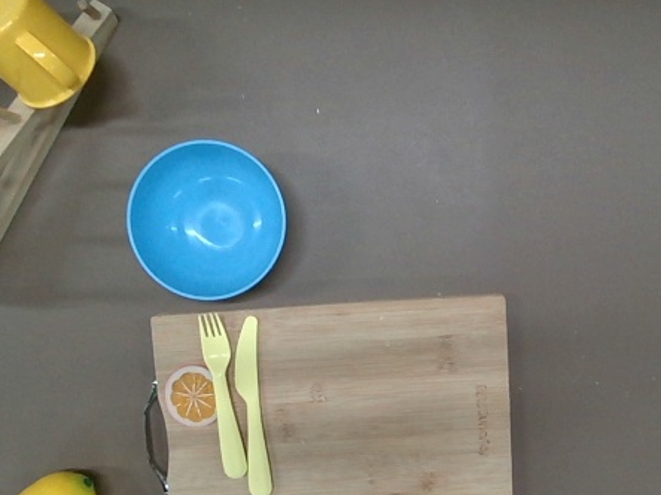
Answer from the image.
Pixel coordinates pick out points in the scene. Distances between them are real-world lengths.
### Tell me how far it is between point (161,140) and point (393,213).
225 mm

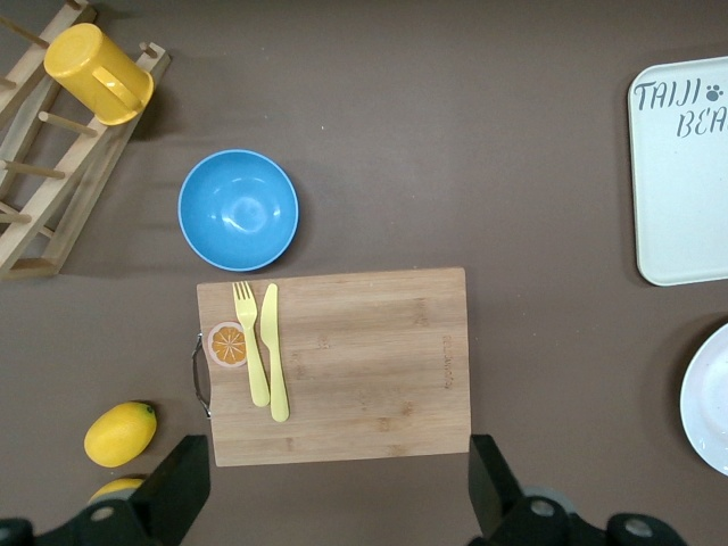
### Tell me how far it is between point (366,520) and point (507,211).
441 mm

